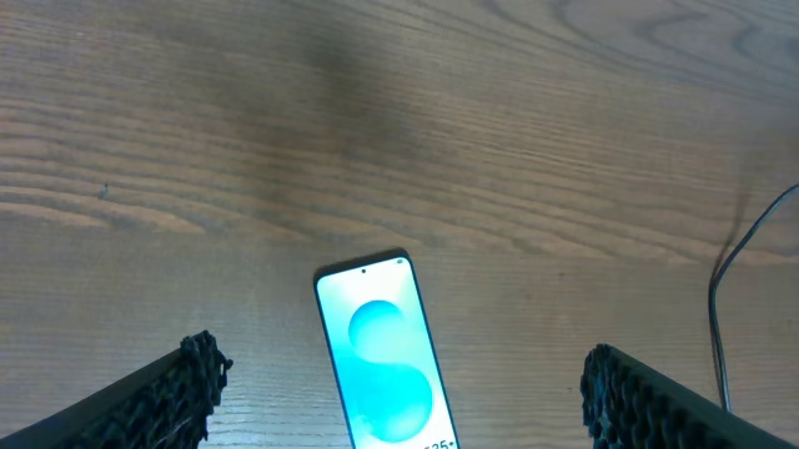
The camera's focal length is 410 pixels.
Query: Robot, how far forward along the approach axis is the phone seen at x=397, y=415 from your fingertips? Measure in cm. Number only.
Result: 12.9
Query: Distance and direction, both horizontal and vertical, from the gripper's aim to the phone seen at x=397, y=415? Measure in cm. Number only. Count right and up as positive.
Result: (-0.3, -17.9)
